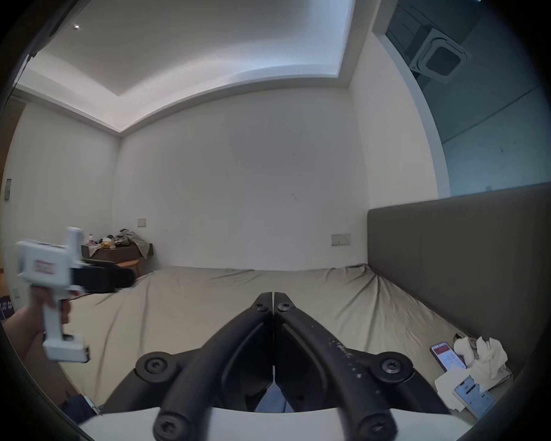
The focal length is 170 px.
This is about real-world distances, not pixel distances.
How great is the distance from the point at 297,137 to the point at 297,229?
85.1 centimetres

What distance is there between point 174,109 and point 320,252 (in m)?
2.321

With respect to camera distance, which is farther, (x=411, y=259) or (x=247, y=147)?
(x=247, y=147)

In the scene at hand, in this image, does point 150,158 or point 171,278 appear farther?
point 150,158

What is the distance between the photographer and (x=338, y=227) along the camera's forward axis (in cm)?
142.6

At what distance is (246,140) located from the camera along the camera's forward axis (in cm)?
152.4

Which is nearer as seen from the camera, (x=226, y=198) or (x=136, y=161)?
(x=226, y=198)

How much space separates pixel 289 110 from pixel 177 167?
1.320 m

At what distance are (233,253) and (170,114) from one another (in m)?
1.927

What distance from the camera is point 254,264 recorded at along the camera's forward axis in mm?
1508

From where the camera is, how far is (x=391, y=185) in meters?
1.010

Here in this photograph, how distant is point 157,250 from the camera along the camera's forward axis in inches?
64.65

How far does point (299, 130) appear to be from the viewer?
4.812 feet

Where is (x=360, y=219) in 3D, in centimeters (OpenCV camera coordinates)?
(75.4, -0.6, 140.3)

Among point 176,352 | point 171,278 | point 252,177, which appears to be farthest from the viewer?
point 252,177

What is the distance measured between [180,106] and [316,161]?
1727 mm

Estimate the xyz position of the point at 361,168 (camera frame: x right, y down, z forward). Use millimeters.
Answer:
(794, -483, 1400)

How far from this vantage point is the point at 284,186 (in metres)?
1.481

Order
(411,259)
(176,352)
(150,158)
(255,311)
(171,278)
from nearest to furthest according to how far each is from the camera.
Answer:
(255,311)
(176,352)
(411,259)
(171,278)
(150,158)

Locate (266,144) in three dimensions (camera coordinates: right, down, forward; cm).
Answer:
(-8.5, -71.2, 150.2)

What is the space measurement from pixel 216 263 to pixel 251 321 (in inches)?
63.70

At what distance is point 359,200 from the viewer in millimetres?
1404

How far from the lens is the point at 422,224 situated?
2.027 ft
